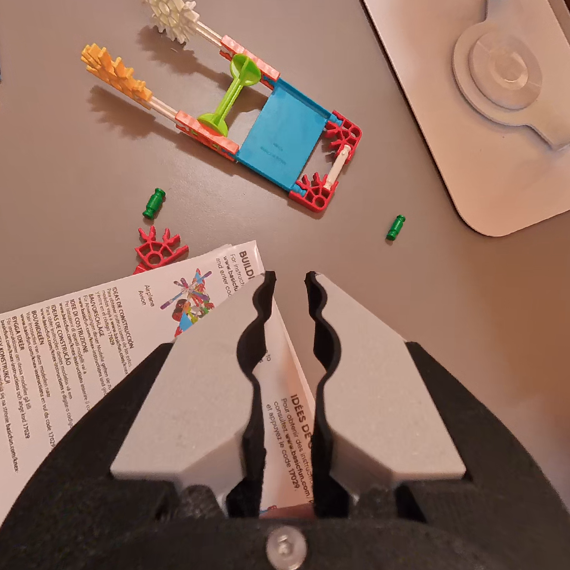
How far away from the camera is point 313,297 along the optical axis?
0.417ft

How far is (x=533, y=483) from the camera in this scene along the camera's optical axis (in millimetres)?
59

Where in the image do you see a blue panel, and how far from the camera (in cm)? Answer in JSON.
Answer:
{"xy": [280, 139], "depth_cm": 22.1}

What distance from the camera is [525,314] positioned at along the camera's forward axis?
237mm

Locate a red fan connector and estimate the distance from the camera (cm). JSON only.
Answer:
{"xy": [159, 249], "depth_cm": 19.3}

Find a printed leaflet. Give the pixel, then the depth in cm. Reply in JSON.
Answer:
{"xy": [57, 365], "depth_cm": 16.0}

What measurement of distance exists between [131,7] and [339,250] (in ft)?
0.647

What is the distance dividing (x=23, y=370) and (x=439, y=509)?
7.01 inches

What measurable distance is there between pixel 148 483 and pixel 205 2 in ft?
0.930

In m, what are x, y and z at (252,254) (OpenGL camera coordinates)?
(-0.017, 0.015, -0.187)

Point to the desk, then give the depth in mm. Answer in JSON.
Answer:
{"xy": [414, 320], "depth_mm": 219}

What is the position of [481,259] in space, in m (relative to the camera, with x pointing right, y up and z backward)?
(0.136, 0.016, -0.240)

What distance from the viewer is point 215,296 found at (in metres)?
0.178

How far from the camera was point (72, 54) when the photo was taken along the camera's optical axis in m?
0.213

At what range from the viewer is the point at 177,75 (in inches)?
8.83

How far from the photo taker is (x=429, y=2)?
0.907 feet

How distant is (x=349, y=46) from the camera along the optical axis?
0.256 meters

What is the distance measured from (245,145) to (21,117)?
0.122 m
